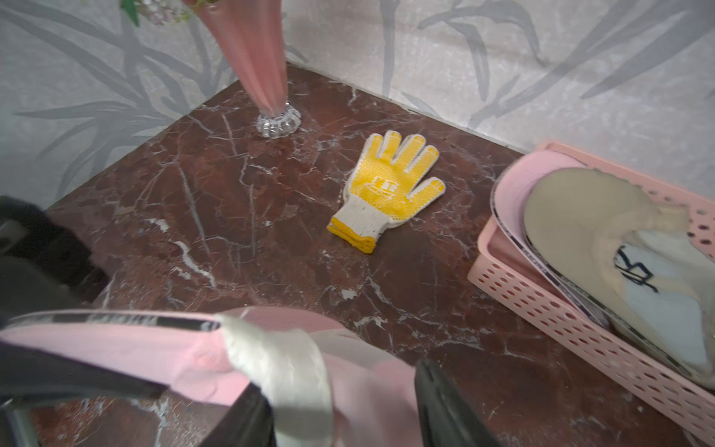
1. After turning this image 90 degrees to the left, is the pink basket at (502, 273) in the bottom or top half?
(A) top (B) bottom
(A)
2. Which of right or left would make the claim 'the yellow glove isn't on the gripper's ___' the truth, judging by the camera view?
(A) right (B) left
(B)
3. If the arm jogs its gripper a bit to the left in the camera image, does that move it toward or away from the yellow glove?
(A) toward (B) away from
(B)
